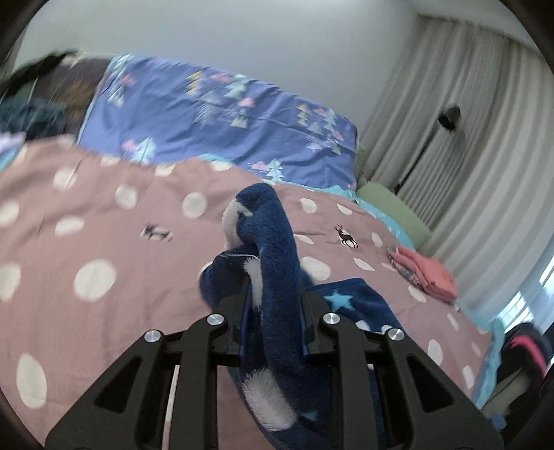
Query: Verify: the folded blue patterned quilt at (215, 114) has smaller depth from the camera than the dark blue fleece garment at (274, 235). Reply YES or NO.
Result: NO
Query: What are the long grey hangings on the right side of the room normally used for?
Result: They are curtains, normally used to cover a window and block light or give privacy.
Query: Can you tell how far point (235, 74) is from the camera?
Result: 81.0cm
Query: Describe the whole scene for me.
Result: A black gripper is over a bed covered with a dusty pink sheet with white spots and small deer, and a dark blue fabric item with a pale fluffy lining is at its fingers. A blue-purple printed cover lies at the far side of the bed, with a green pillow and a pink folded cloth towards the right. Behind the bed are a plain pale wall and grey curtains.
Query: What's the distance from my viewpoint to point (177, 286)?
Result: 26.7cm
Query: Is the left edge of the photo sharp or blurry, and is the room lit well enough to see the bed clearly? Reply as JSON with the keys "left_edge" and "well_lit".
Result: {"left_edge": "blurry", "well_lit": true}
